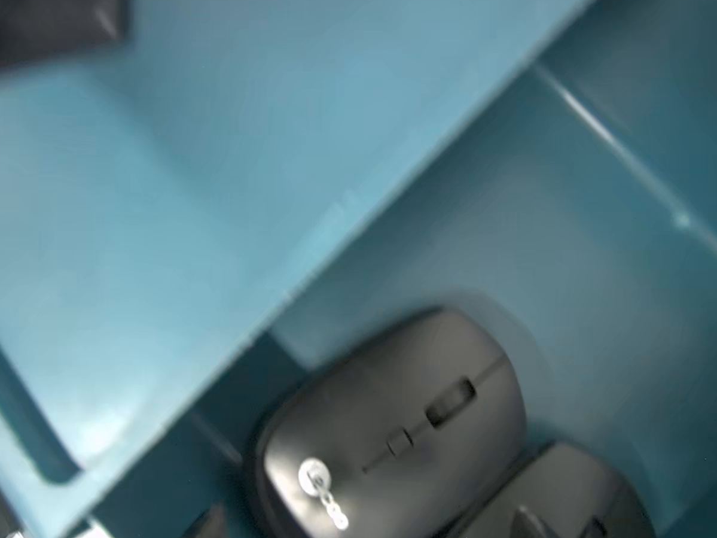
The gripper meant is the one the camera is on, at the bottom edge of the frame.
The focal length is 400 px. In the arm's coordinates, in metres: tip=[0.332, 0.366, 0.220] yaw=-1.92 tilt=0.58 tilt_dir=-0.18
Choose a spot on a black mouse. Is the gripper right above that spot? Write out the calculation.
Black mouse: at (380, 450)
Going straight down, the gripper lands at: (394, 475)
Gap right in the image: about -0.005 m
Gap up in the image: about 0.008 m
Image right, in the arm's axes = (cos(yaw), sin(yaw)) = (cos(-1.92), sin(-1.92)) = (-0.342, -0.940)
Image up, in the arm's axes = (-sin(yaw), cos(yaw)) = (0.940, -0.342)
Move = gap right * image right + gap up * image up = -0.005 * (-0.342, -0.940) + 0.008 * (0.940, -0.342) = (0.009, 0.002) m
New position = tip + move = (0.332, 0.366) + (0.009, 0.002) = (0.341, 0.368) m
Length of the move = sqrt(0.009^2 + 0.002^2) = 0.009 m
Lined up (within 0.02 m)? 0.009 < 0.02, so yes
